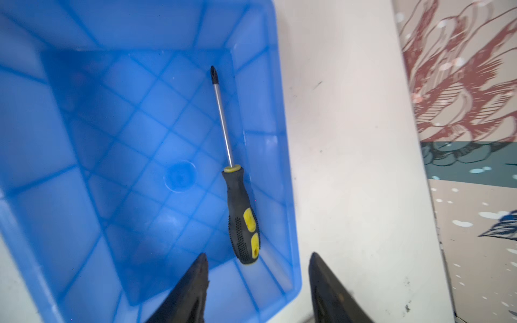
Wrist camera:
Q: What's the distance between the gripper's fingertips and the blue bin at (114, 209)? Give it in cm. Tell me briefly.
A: The blue bin sits 10.8 centimeters from the gripper's fingertips.
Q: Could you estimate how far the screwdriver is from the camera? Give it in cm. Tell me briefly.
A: The depth of the screwdriver is 14.5 centimeters.
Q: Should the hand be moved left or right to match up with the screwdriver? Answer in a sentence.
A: To grasp the screwdriver, the jaws have to slide left.
